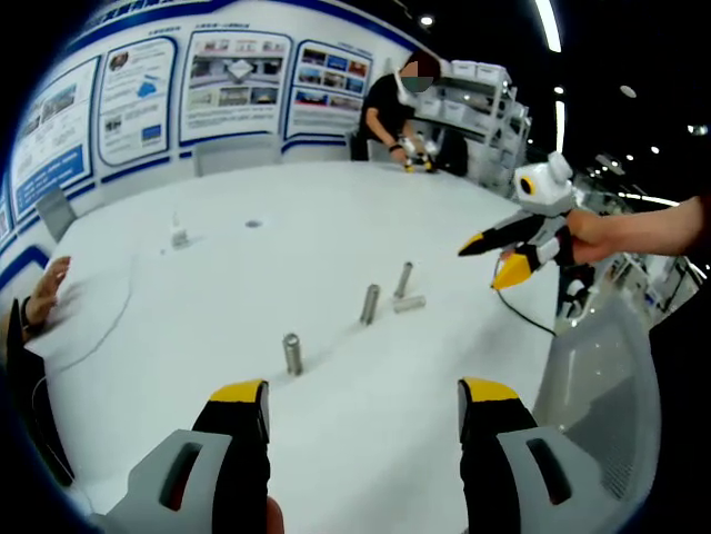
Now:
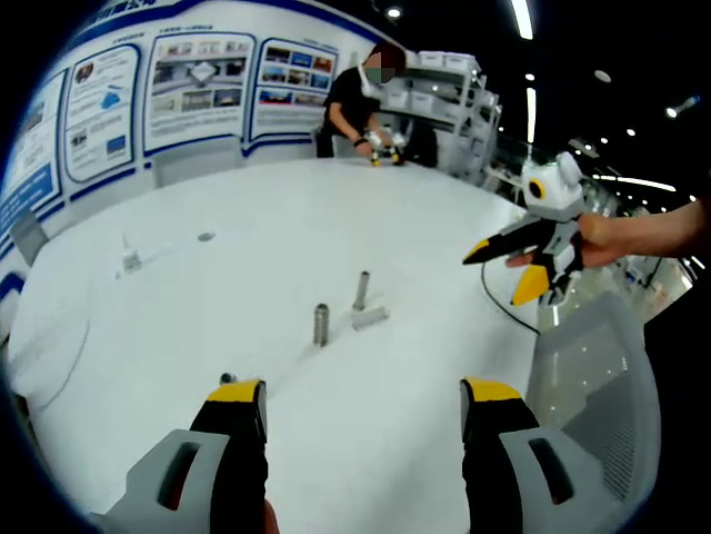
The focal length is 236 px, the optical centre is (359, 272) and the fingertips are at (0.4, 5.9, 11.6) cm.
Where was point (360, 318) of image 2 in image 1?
[400, 304]
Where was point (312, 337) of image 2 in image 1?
[360, 315]
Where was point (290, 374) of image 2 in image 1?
[337, 346]
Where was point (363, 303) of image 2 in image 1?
[404, 291]
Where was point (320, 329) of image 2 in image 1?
[369, 308]
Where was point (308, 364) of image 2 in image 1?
[352, 340]
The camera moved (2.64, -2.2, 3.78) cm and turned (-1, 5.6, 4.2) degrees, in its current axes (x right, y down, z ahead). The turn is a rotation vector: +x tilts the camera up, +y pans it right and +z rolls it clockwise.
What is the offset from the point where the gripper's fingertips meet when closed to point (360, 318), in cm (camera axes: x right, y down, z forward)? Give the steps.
Match in image 1: (400, 304)
Lens distortion: small
Corrected for the turn = (400, 304) rotated by (1, -5.6, -4.2) degrees = (379, 297)
Shift in y = 297 - 318 = -21 px
Pixels from centre = 297 - 272 = 25 px
Depth = (focal length × move down - pixels from centre × move ahead) / shift = (236 × (-2.2) - 25 × 3.78) / (-21) = (-519.2 - 94.5) / (-21) = -613.7 / (-21) = 29.2 cm
Right of the camera = (x - centre x) × depth / focal length = (360 - 359) × 29.2 / 236 = 0.1 cm
Down from the camera = (y - centre y) × depth / focal length = (318 - 272) × 29.2 / 236 = 5.7 cm
From the fingertips = (right, down, depth) - fingertips = (0.1, 5.7, 29.2) - (0.4, 5.9, 11.6) = (-0.3, -0.2, 17.6) cm
Between the fingers? no
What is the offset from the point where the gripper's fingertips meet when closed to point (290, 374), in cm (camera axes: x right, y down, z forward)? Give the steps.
Match in image 1: (337, 346)
Lens distortion: too large to triangulate
Depth by eye ≈ 22.1 cm
Right of the camera ≈ -7.2 cm
Down from the camera ≈ 10.6 cm
From the fingertips = (right, down, depth) - fingertips = (-7.2, 10.6, 22.1) - (0.4, 5.9, 11.6) = (-7.6, 4.7, 10.5) cm
Between the fingers? no
